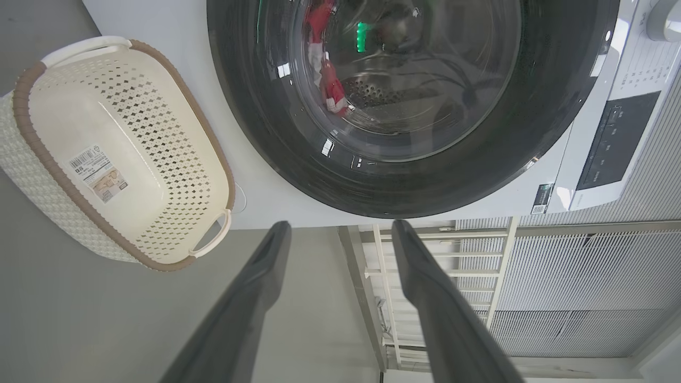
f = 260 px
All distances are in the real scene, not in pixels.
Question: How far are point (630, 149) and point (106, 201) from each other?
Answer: 84.8 centimetres.

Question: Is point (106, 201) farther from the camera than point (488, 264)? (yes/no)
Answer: No.

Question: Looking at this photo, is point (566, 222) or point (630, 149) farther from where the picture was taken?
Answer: Point (566, 222).

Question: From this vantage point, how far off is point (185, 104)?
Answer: 42.6 centimetres.

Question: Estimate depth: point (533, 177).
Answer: 43.5 centimetres.

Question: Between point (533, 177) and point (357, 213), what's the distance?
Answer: 30.9 centimetres.

